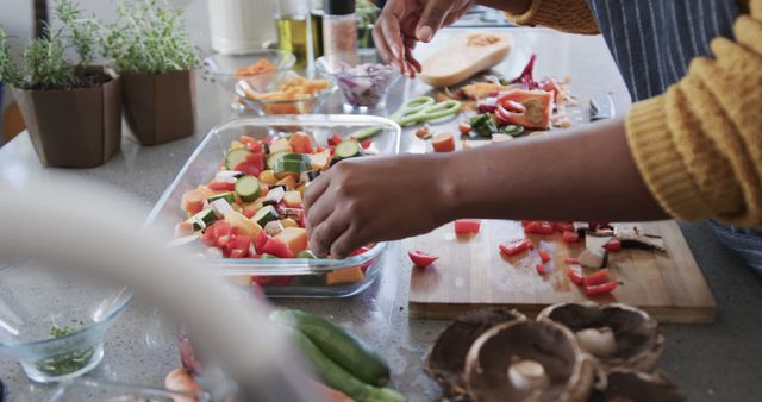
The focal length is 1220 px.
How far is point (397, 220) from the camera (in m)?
1.022
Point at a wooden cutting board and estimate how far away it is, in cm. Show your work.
Pixel: (535, 291)
Endpoints: (413, 270), (704, 280)
Span in pixels = sqrt((704 - 413)^2 + (280 - 270)^2) = 291 px
True span ≈ 27.4 cm
Depth = focal length * true span / span in pixels = 1220 * 27.4 / 291 = 114.9 cm
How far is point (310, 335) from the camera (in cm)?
103.4
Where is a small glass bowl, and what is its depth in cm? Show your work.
Pixel: (283, 104)
Endpoints: (237, 95), (335, 90)
Span in pixels = sqrt((335 - 237)^2 + (95 - 90)^2) = 98 px
True span ≈ 12.2 cm
Depth = focal length * true span / span in pixels = 1220 * 12.2 / 98 = 151.9 cm
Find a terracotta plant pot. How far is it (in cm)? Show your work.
Pixel: (74, 123)
Endpoints: (26, 126), (120, 119)
Span in pixels = sqrt((120 - 26)^2 + (126 - 119)^2) = 94 px
True span ≈ 10.7 cm
Depth = focal length * true span / span in pixels = 1220 * 10.7 / 94 = 138.9 cm
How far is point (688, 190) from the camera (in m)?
0.917
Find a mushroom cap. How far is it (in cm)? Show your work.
Pixel: (623, 327)
Endpoints: (550, 306), (661, 351)
Span in pixels = sqrt((661 - 550)^2 + (351 - 306)^2) = 120 px
True span ≈ 9.8 cm
Depth = focal length * true span / span in pixels = 1220 * 9.8 / 120 = 99.6 cm
